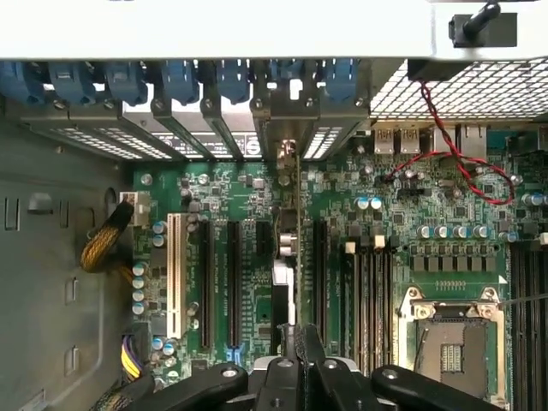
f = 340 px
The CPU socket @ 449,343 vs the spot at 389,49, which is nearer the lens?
The closer one is the spot at 389,49.
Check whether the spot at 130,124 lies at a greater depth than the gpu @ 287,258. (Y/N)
N
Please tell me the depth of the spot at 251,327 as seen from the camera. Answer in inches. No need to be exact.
Maybe 10 inches.
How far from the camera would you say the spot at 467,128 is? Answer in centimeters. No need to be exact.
Somewhere near 22 centimeters.
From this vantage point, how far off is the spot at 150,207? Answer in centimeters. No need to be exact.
About 25 centimeters from the camera.
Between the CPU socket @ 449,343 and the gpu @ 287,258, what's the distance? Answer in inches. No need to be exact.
Best guess: 6 inches.
